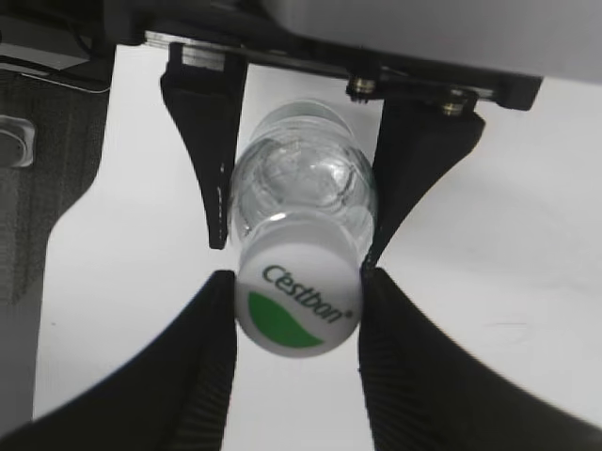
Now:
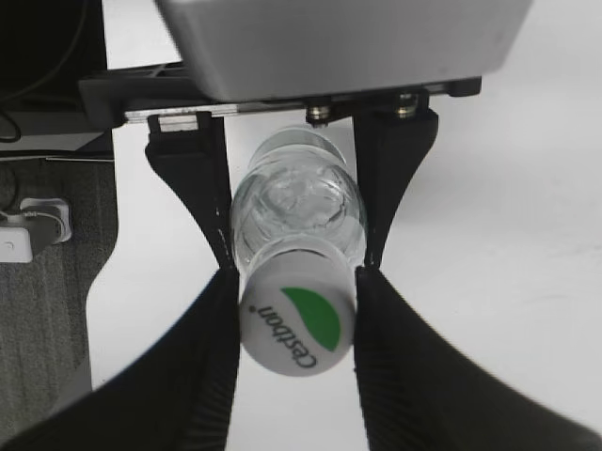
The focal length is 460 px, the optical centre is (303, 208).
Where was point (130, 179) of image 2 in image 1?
[124, 114]
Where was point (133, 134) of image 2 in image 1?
[137, 65]
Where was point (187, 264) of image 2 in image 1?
[168, 218]
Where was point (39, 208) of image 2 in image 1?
[3, 125]
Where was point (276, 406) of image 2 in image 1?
hidden
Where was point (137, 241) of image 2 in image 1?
[118, 183]
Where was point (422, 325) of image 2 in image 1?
on the gripper
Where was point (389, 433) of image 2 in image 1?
on the gripper
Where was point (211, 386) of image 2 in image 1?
on the gripper
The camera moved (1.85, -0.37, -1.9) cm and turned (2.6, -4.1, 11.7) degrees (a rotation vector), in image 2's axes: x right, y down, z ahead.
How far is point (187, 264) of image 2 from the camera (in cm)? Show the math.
Match in image 1: (168, 218)
Lens distortion: small
With the camera's turn undone = (168, 218) rotated by (-2.6, 4.1, -11.7) degrees = (209, 262)
Parallax in x = 209 - 187 = 22 px
Pixels from centre = 209 - 303 = -94 px
Depth = (focal length × move right - pixels from centre × move ahead) / parallax = (460 × 1.85 - (-94) × (-1.9)) / 22 = (851 - 178.6) / 22 = 672.4 / 22 = 30.6 cm
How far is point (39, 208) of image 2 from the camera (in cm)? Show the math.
Match in image 1: (3, 125)
Lens distortion: small
With the camera's turn undone = (3, 125) rotated by (-2.6, 4.1, -11.7) degrees = (41, 206)
Parallax in x = 41 - 39 = 2 px, too small to triangulate
Depth ≈ 121.2 cm
